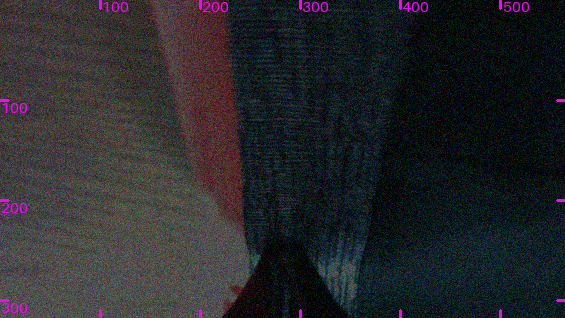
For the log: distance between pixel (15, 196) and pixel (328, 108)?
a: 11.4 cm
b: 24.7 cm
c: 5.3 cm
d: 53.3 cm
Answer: a
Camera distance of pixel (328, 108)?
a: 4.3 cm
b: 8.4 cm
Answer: b
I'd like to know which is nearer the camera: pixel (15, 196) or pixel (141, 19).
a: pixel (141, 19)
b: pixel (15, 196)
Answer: a
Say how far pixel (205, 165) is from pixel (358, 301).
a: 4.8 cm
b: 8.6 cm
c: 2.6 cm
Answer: b
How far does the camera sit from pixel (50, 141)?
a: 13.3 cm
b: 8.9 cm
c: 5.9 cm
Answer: b
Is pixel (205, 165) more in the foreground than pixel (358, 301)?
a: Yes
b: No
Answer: a
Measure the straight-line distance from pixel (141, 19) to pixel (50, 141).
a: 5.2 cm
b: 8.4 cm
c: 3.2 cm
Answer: a
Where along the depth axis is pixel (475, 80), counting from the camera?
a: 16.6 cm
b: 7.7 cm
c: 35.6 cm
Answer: b
